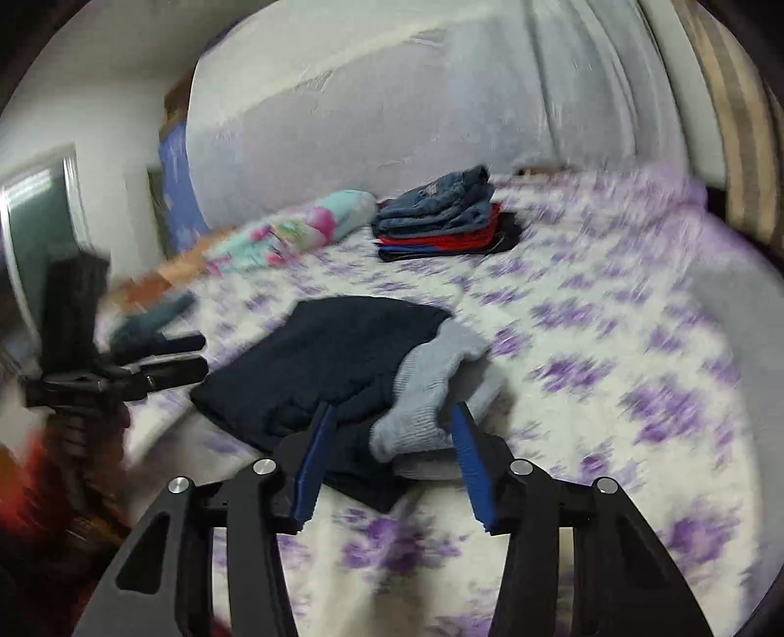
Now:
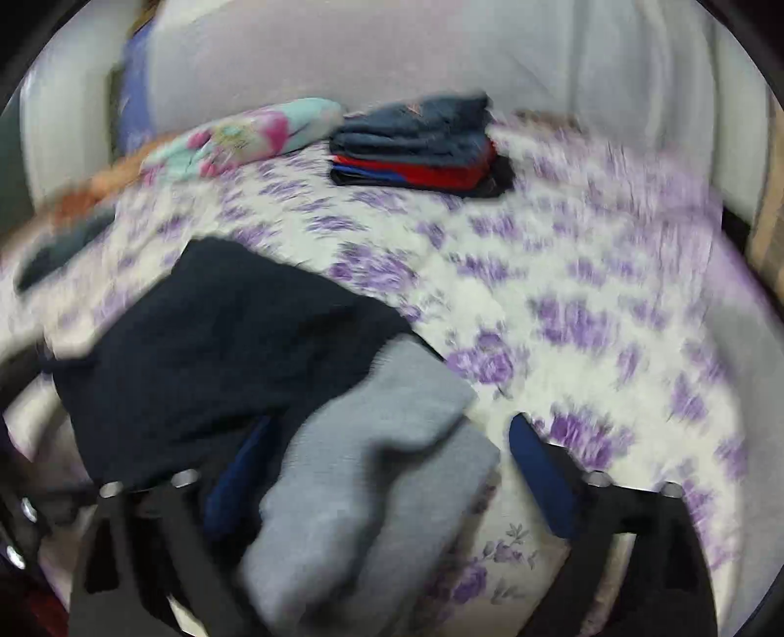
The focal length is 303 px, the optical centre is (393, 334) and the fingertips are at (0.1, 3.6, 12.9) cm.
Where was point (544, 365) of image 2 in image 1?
[542, 339]
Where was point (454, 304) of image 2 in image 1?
[480, 319]
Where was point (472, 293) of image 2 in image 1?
[491, 312]
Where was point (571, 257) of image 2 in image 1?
[567, 274]
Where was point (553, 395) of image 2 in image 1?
[550, 353]
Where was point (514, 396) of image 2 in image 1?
[522, 358]
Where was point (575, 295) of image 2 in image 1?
[568, 298]
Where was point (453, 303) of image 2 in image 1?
[480, 319]
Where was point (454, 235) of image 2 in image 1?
[478, 280]
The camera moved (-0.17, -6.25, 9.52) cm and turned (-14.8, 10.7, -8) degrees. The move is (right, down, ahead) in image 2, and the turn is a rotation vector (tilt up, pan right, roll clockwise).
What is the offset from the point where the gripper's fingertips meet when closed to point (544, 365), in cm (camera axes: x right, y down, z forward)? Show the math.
Match in image 1: (542, 339)
Lens distortion: small
With the camera's turn undone = (542, 339) rotated by (14.8, -10.7, 8) degrees = (482, 278)
Shift in y = 278 - 365 = -87 px
Pixels from centre = 278 - 334 = -56 px
Depth = (focal length · move down - pixels from centre · move ahead) / shift = (303 · (-6.25) - (-56) · 9.52) / (-87) = (-1893.75 - (-533.12)) / (-87) = -1360.63 / (-87) = 15.6 cm
Right of the camera ≈ 8.5 cm
Down from the camera ≈ 1.8 cm
Offset = (right, down, depth) - fingertips = (8.5, 1.8, 15.6) - (0.1, 3.6, 12.9) = (8.4, -1.8, 2.7) cm
Between the fingers? no
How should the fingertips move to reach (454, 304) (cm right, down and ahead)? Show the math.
Match in image 1: (480, 319)
Lens distortion: small
With the camera's turn undone = (480, 319) rotated by (14.8, -10.7, 8) degrees = (430, 248)
Shift in y = 248 - 304 = -56 px
Pixels from centre = 248 - 334 = -86 px
Depth = (focal length · move down - pixels from centre · move ahead) / shift = (303 · (-6.25) - (-86) · 9.52) / (-56) = (-1893.75 - (-818.72)) / (-56) = -1075.03 / (-56) = 19.2 cm
Right of the camera = (x - centre x) · depth / focal length = (454 - 393) · 19.2 / 303 = 3.9 cm
Down from the camera = (y - centre y) · depth / focal length = (304 - 334) · 19.2 / 303 = -1.9 cm
Offset = (right, down, depth) - fingertips = (3.9, -1.9, 19.2) - (0.1, 3.6, 12.9) = (3.8, -5.5, 6.3) cm
Between the fingers? no
